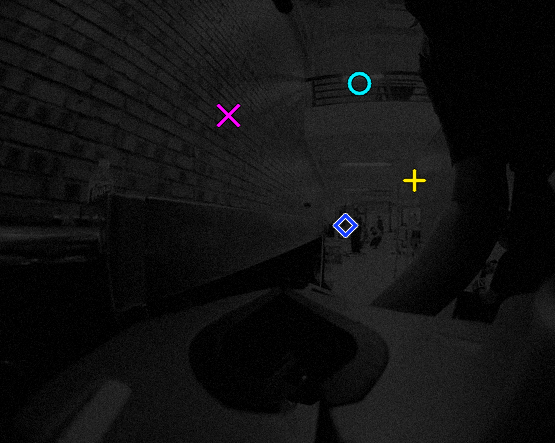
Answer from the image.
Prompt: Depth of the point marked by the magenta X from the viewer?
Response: 0.81 m

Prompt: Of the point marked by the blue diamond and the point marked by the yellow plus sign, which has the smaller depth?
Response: the point marked by the yellow plus sign

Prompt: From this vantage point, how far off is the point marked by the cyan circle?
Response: 2.29 m

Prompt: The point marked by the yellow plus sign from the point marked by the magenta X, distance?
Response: 3.08 m

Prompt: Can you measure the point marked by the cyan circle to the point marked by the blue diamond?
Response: 3.69 m

